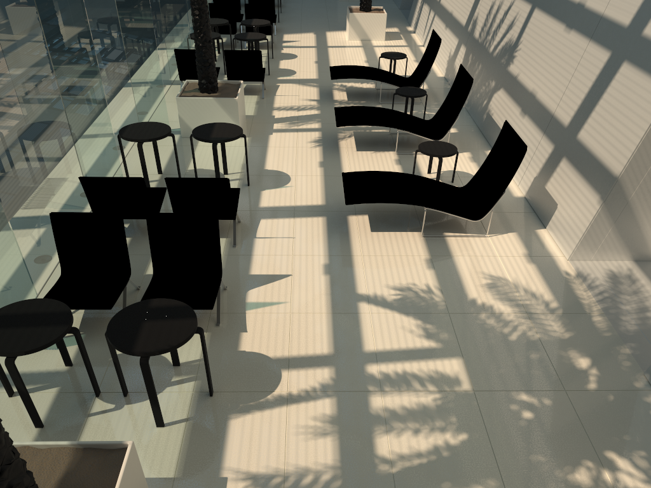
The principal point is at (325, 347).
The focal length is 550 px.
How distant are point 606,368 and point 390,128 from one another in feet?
20.2

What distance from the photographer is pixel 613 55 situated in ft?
20.9

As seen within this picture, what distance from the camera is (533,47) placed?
331 inches

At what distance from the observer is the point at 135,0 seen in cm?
824

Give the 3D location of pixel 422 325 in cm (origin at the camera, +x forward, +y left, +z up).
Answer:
(559, -98, 22)

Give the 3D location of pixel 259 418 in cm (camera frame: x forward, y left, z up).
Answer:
(461, 55, -59)

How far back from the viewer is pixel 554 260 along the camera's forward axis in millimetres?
6591

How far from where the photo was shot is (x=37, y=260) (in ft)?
19.2

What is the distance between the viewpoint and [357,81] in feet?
39.8

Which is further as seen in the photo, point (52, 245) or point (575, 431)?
point (52, 245)

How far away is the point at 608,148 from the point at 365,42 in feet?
35.1

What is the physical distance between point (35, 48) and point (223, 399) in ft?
14.2

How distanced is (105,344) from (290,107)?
7216 millimetres

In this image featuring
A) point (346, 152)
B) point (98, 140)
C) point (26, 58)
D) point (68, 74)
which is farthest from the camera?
point (346, 152)

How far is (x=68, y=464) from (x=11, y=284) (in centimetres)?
207

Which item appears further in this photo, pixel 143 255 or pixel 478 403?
pixel 143 255

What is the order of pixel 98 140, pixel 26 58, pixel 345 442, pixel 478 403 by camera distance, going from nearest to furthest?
pixel 345 442 < pixel 478 403 < pixel 26 58 < pixel 98 140

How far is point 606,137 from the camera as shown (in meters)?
6.23

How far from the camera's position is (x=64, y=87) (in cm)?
635

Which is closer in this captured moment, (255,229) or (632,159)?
(632,159)

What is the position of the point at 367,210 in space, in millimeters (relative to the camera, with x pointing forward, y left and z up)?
(7475, -562, 1841)

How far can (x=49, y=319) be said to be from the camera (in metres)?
4.32

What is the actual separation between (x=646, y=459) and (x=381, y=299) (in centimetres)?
285
